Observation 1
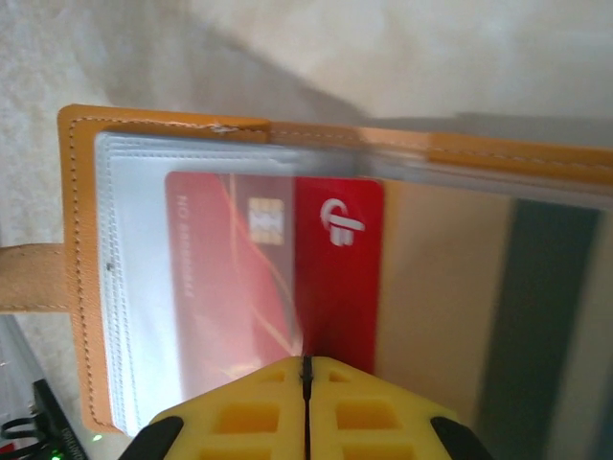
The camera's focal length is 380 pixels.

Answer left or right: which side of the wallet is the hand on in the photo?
Left
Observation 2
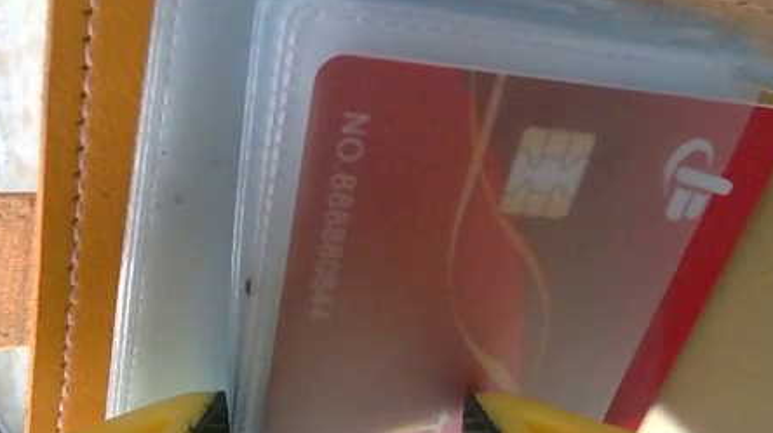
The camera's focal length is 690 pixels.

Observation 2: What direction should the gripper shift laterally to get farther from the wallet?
Right
